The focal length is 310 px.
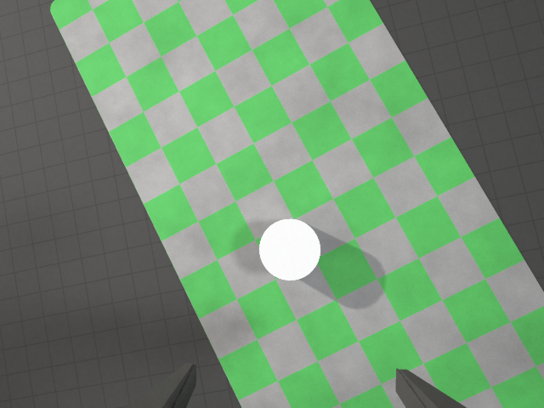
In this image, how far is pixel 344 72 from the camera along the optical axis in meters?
0.251

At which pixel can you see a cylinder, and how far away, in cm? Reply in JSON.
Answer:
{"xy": [290, 249], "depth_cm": 21.3}

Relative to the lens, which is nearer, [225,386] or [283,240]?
[283,240]

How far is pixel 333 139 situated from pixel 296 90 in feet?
0.168

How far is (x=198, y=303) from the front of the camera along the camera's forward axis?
253 millimetres

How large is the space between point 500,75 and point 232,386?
1.058ft

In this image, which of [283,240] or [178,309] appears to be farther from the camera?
[178,309]

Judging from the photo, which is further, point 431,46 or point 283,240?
point 431,46

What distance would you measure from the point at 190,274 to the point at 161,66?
7.06 inches

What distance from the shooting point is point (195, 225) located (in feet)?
0.843

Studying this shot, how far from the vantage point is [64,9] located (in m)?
0.278

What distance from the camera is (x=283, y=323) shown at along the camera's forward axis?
0.807 feet

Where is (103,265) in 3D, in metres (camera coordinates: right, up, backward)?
(-0.144, -0.053, -0.264)

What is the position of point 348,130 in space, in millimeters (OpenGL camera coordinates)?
(62, 59, -249)

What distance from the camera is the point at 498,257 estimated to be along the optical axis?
0.233m

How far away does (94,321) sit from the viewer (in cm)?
26.3

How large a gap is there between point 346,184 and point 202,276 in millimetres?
138

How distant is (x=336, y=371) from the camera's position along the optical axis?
0.240 m
